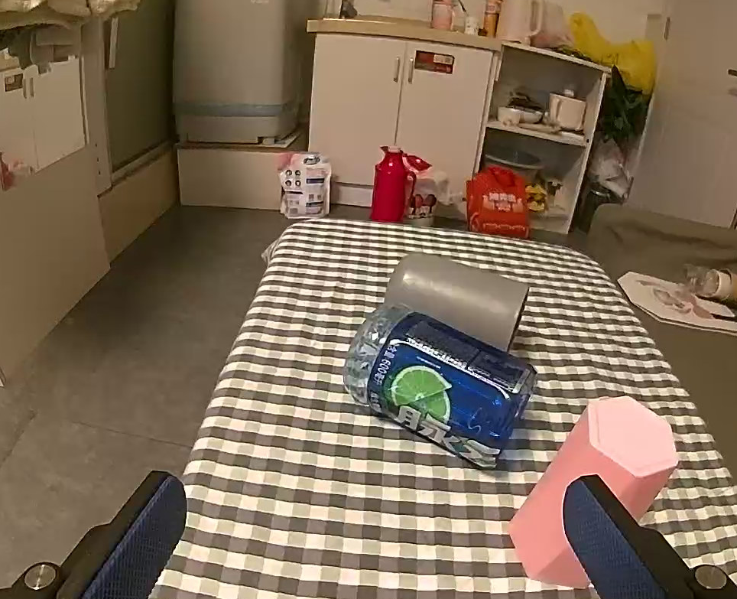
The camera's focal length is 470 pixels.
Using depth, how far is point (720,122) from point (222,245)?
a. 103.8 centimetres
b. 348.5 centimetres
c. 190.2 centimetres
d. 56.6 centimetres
c.
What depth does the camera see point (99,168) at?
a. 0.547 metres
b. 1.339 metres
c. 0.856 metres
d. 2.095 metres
b.
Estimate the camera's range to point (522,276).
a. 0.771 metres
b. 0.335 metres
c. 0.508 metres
c.
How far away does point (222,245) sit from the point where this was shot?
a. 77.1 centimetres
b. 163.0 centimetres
b.
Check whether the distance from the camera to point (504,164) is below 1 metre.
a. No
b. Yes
a.
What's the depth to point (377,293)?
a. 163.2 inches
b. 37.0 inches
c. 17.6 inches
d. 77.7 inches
c.
